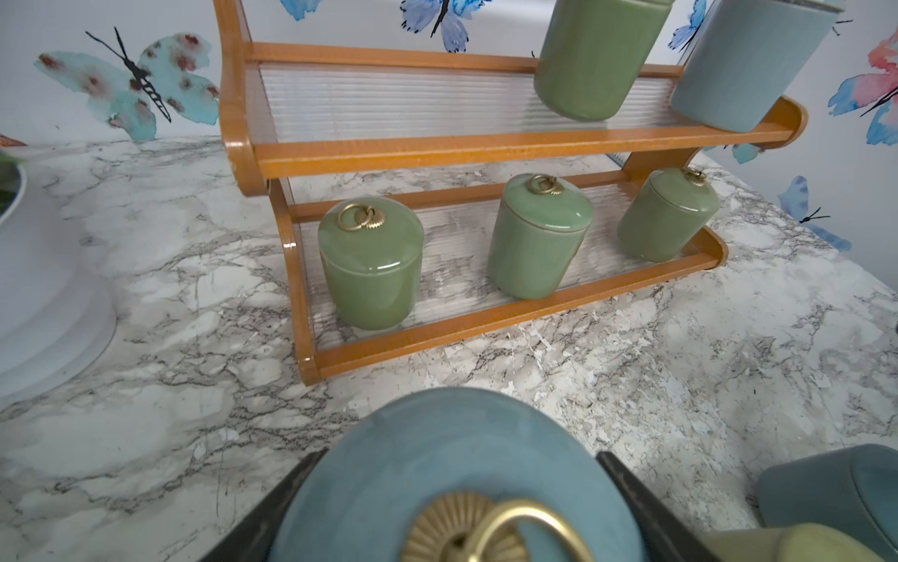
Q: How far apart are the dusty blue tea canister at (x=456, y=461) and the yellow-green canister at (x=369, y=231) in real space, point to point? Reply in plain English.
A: The 3D distance between the dusty blue tea canister at (x=456, y=461) and the yellow-green canister at (x=369, y=231) comes to 0.175m.
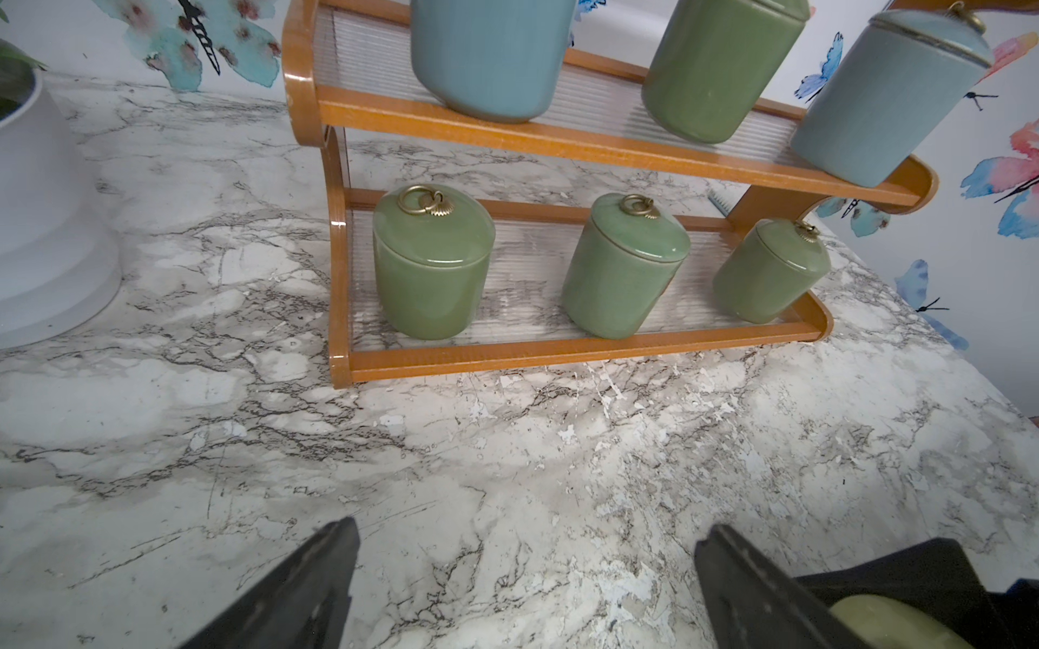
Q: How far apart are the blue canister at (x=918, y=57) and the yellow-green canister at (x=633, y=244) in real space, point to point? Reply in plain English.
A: The 3D distance between the blue canister at (x=918, y=57) and the yellow-green canister at (x=633, y=244) comes to 0.216m.
